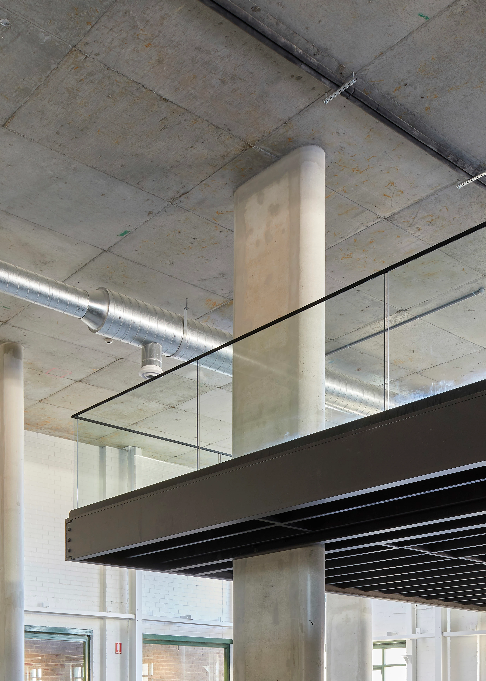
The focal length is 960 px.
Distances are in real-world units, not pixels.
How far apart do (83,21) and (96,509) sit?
4736 mm

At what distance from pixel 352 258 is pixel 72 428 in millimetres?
8690

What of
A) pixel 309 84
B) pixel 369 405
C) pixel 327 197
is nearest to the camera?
pixel 369 405

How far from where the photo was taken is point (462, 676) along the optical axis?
18.8 meters

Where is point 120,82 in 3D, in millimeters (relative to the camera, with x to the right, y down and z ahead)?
(-1035, -2176, 8365)

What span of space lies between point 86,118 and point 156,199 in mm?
1550

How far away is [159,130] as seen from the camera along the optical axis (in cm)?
902

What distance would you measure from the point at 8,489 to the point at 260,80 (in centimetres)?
799

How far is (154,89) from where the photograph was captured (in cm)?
845

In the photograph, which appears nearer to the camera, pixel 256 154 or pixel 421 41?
pixel 421 41

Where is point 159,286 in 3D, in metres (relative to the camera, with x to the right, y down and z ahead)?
(-1.05, -0.68, 12.28)

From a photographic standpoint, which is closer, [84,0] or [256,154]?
[84,0]

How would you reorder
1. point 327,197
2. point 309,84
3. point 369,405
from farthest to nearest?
1. point 327,197
2. point 309,84
3. point 369,405

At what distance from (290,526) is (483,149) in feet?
13.5

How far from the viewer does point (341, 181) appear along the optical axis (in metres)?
9.92

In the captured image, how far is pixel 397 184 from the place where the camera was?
1001cm

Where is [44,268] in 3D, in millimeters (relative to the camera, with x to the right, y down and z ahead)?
(-2392, -858, 11739)

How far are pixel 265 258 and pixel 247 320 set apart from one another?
0.62m

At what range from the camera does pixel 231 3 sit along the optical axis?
7507mm

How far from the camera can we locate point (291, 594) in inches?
335

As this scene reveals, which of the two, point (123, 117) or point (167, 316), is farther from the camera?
point (167, 316)

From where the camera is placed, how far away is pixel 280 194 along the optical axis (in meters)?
9.42

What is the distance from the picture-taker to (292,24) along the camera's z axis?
7.73m
